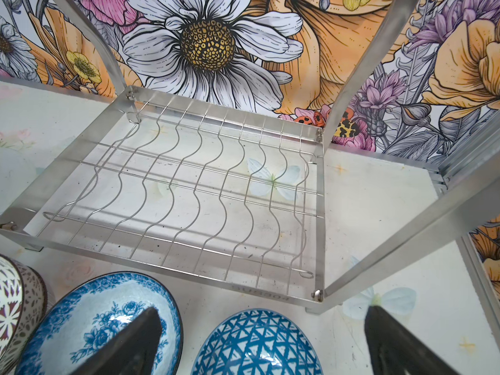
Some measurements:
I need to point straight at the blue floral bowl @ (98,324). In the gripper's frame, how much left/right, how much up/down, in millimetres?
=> Left: 163 mm, down: 112 mm
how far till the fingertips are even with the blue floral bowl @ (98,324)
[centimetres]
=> Approximately 7.5 cm
